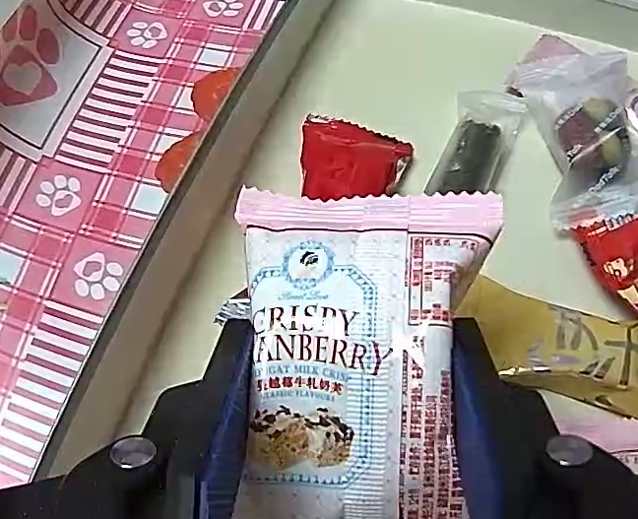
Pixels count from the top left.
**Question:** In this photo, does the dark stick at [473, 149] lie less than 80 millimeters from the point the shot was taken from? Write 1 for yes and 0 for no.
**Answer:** 0

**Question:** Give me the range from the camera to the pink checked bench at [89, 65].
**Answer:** 251 millimeters

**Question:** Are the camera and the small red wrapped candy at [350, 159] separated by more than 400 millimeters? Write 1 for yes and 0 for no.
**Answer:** 0

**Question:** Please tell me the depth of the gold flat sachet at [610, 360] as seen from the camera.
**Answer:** 163 millimeters

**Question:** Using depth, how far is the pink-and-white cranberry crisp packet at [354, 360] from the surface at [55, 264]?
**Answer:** 148 millimeters

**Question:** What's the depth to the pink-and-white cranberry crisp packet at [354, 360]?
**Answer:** 108 millimeters

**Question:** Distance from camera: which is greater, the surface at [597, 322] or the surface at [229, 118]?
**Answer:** the surface at [229, 118]

